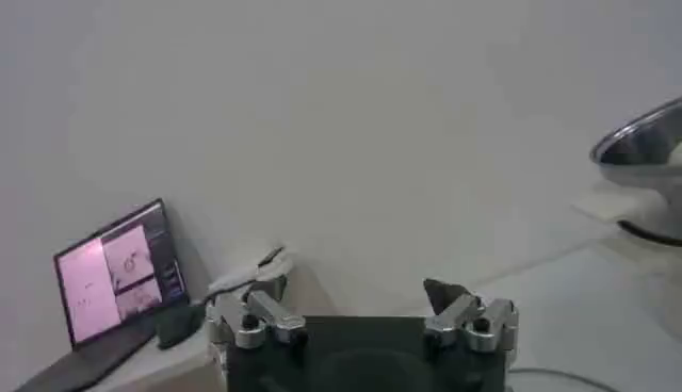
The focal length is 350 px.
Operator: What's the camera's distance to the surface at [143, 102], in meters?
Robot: I'd say 0.778 m.
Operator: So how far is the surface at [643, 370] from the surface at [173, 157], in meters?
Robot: That's roughly 0.855 m.
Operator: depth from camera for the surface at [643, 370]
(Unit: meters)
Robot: 0.372 m from the camera.
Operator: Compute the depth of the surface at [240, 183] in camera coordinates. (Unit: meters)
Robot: Estimated at 0.766 m.
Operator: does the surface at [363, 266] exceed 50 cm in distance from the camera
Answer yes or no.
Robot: Yes.
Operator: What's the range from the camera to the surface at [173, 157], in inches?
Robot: Roughly 31.0 in.
